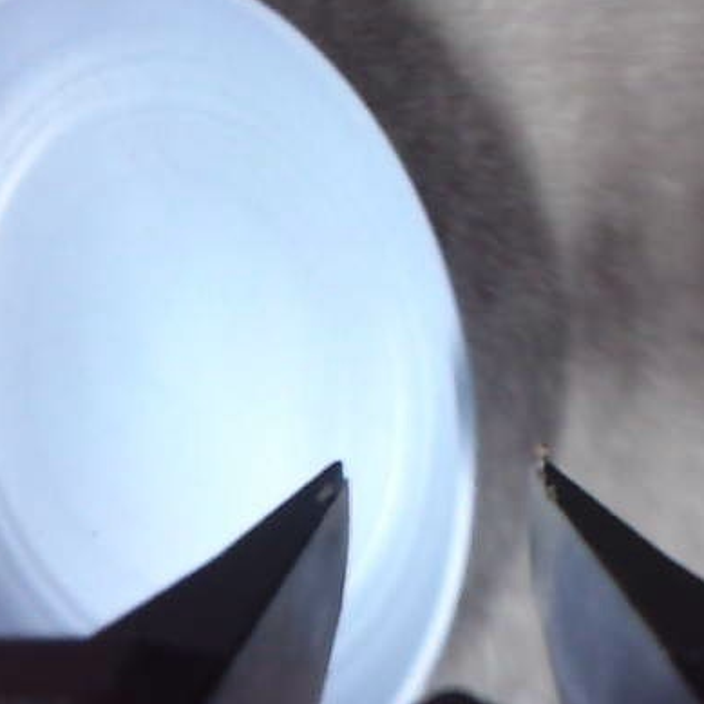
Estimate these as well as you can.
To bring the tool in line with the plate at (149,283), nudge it left.
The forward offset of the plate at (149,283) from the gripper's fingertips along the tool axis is 9.5 centimetres.
